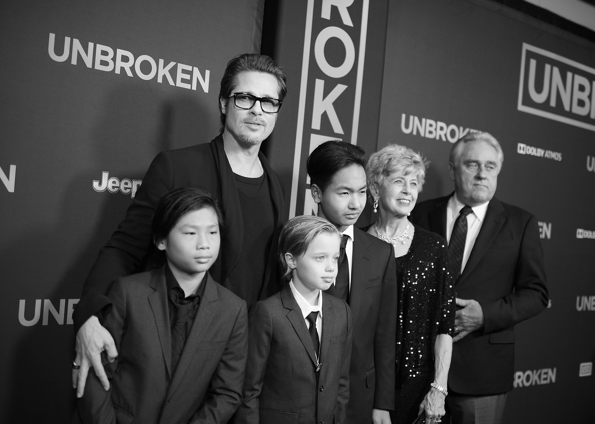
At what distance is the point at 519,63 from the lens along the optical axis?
428 cm

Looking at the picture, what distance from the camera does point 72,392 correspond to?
2.48 m

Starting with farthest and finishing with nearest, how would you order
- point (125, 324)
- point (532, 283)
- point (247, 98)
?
point (532, 283)
point (247, 98)
point (125, 324)

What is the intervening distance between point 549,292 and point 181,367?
3668 mm

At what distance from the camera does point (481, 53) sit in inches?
161

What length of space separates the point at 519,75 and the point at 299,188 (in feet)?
7.71

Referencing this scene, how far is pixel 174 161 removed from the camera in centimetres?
204

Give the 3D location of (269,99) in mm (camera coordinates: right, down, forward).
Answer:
(-113, -448, 2098)

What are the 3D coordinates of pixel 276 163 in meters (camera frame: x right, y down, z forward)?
(-0.12, -0.28, 2.99)

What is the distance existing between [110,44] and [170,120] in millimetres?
454

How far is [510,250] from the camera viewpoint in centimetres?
286

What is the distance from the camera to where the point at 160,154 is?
205 centimetres

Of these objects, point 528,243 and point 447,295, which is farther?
point 528,243

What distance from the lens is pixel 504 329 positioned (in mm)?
2879

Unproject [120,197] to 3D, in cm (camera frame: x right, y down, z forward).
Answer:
(-88, -7, 262)

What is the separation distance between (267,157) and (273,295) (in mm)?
1142

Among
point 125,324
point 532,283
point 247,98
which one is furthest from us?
point 532,283

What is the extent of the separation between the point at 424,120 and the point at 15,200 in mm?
2683

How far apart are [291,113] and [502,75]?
208 centimetres

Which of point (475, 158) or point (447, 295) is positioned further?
point (475, 158)

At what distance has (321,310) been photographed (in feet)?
6.73

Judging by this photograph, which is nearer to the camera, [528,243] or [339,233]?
[339,233]

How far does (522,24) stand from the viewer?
4.29 m
